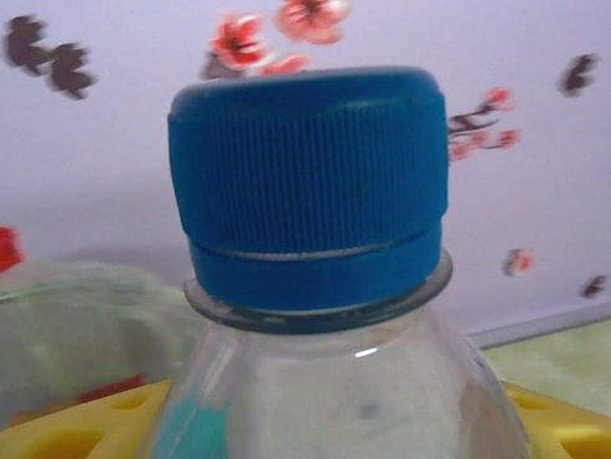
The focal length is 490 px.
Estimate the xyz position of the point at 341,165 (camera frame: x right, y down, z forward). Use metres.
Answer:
(0.005, -0.008, 0.062)

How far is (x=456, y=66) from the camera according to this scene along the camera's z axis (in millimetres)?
435

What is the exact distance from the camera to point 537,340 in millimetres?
614

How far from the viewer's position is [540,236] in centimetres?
57.6

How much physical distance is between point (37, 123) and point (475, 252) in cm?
46.2

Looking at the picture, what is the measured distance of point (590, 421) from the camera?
0.236 ft

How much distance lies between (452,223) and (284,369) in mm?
499

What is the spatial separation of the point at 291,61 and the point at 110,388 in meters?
0.294

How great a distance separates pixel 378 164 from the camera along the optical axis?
0.063m

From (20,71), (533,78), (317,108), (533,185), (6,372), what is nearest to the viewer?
(317,108)

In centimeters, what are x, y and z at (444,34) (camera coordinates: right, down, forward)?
(12.1, -17.0, 41.7)

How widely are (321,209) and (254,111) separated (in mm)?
15

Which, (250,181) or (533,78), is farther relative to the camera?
(533,78)

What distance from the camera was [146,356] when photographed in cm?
33.9

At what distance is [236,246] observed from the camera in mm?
68

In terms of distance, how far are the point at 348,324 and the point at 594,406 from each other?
59.3 centimetres

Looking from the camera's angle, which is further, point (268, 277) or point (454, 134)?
point (454, 134)

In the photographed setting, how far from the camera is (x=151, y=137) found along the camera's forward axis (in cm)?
41.2

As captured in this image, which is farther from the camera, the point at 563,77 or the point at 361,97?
the point at 563,77

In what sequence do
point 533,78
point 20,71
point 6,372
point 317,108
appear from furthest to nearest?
point 533,78, point 20,71, point 6,372, point 317,108

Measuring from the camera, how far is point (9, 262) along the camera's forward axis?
1.464 ft

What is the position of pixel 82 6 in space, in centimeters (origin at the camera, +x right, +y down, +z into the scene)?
(-16.0, -16.0, 34.9)
